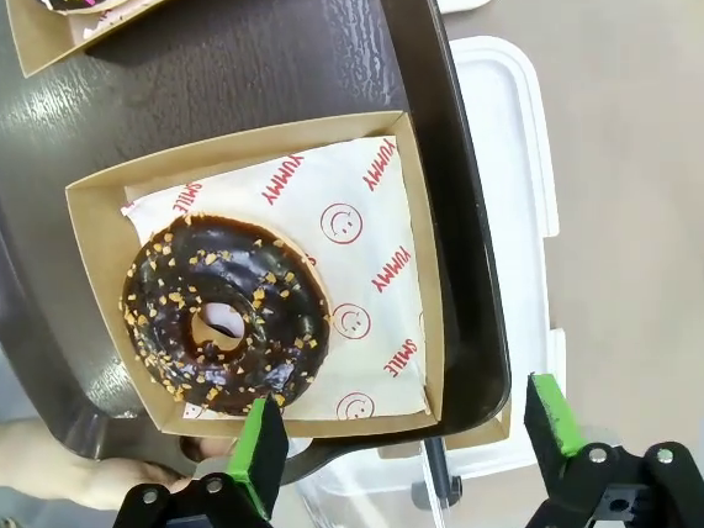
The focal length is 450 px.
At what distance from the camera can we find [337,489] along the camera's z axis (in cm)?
51.3

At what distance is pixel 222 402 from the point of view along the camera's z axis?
0.576 ft

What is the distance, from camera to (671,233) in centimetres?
38.8

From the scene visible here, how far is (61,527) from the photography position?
6.966 feet

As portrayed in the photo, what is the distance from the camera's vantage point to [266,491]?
0.11m

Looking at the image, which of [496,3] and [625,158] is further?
[625,158]

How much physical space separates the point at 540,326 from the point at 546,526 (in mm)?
371

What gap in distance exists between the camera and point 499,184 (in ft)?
1.23

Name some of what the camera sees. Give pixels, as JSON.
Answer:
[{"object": "chocolate donut", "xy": [226, 316]}, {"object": "cardboard box", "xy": [421, 262]}]

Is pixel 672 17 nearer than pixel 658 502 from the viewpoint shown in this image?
No

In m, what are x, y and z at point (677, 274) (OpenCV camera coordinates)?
(0.358, 0.011, 0.402)

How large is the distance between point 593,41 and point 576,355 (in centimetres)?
32.5

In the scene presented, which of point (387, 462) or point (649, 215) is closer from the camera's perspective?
point (649, 215)

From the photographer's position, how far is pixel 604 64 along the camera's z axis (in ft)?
1.11

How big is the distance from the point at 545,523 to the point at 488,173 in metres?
0.34

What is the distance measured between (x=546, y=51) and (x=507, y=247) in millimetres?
184

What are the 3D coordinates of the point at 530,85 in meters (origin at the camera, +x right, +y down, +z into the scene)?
(0.146, -0.146, 0.327)

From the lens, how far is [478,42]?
0.32 metres
